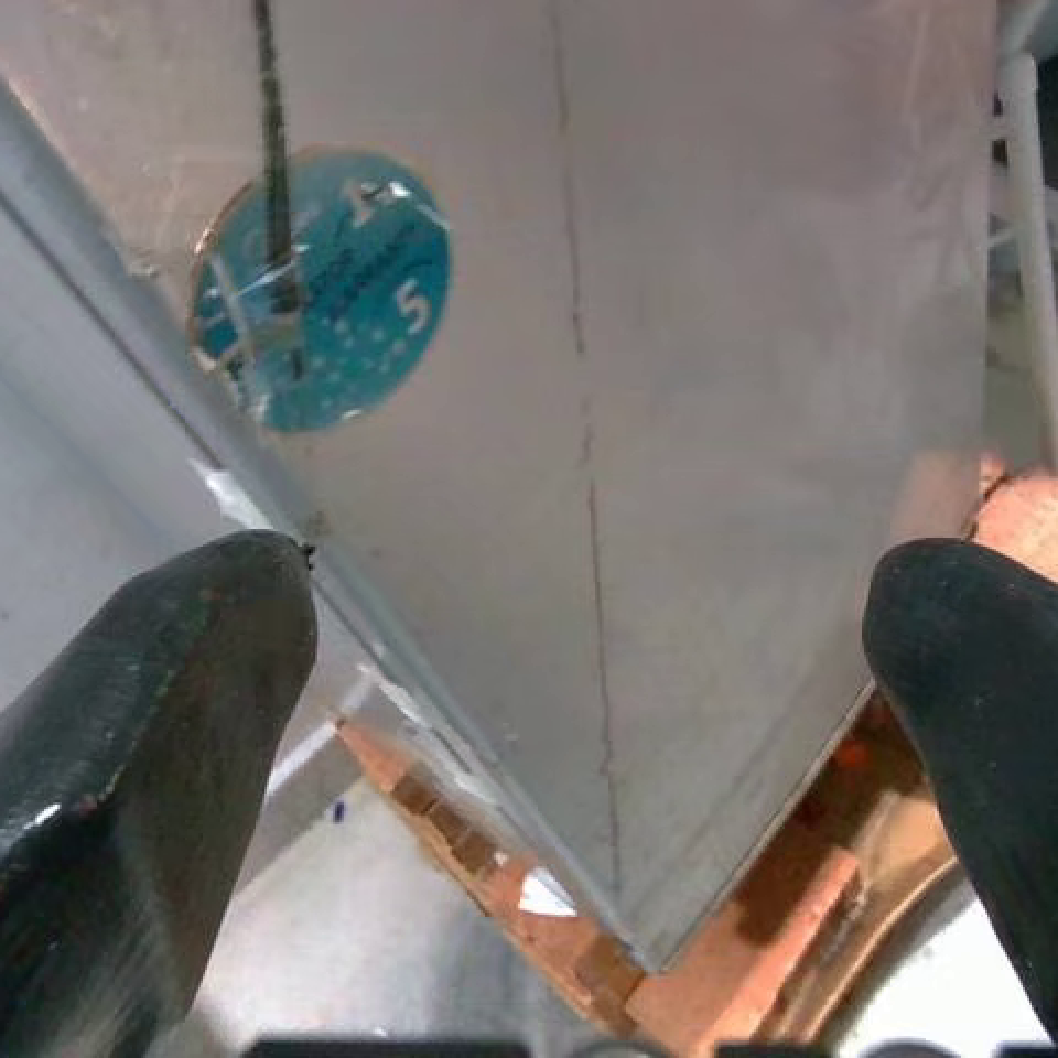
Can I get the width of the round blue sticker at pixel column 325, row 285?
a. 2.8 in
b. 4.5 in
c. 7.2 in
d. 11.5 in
a.
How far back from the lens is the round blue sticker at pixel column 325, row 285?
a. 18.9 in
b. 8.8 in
b.
